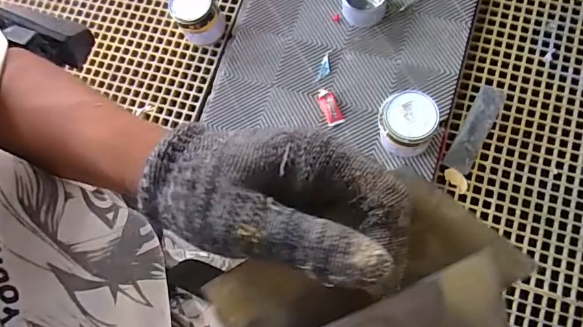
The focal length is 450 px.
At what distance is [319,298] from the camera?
0.724 feet

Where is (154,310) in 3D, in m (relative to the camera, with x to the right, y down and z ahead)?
(-0.103, 0.110, 0.341)

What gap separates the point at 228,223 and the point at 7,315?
135mm

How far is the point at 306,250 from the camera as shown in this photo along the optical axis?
188 millimetres

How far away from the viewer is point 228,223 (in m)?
0.20

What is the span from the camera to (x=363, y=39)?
148.1 cm

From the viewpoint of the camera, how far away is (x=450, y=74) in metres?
1.41

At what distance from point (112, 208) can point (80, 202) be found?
26 mm

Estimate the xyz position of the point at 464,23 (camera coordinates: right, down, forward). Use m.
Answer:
(0.560, -0.454, 1.440)

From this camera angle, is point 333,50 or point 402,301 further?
point 333,50

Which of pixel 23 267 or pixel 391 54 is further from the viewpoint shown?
pixel 391 54

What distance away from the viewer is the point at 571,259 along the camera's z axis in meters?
0.22

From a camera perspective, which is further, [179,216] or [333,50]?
[333,50]

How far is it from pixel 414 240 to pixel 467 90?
1336 mm

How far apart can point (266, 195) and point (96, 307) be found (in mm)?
178

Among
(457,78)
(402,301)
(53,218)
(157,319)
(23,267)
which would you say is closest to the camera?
(402,301)

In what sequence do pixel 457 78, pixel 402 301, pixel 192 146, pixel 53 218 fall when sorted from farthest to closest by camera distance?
pixel 457 78
pixel 53 218
pixel 192 146
pixel 402 301

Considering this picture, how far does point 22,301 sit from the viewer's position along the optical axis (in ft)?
0.81

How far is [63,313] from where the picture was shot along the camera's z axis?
274mm

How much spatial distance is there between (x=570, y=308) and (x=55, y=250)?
287 millimetres

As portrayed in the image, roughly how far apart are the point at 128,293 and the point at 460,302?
0.24m

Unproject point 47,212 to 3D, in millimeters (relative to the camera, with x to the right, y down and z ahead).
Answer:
(-151, 31, 283)

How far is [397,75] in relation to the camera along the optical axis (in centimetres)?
147.4
